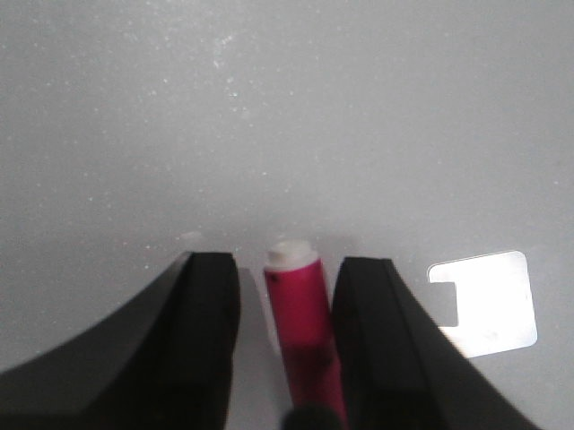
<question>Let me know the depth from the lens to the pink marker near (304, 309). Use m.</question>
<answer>Estimated at 0.110 m.</answer>
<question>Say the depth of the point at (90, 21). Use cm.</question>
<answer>Depth: 12.9 cm.</answer>
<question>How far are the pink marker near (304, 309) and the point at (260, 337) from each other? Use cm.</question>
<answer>That's roughly 3.7 cm.</answer>
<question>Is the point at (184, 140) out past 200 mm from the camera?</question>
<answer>No</answer>
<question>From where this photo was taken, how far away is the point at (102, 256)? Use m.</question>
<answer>Close to 0.137 m.</answer>
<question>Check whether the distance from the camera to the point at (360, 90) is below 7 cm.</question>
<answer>No</answer>
